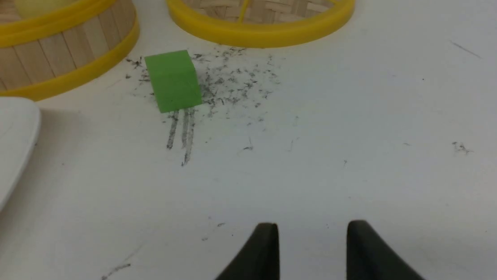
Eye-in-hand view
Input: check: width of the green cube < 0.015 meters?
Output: Nope
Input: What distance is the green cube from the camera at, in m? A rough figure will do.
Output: 0.31 meters
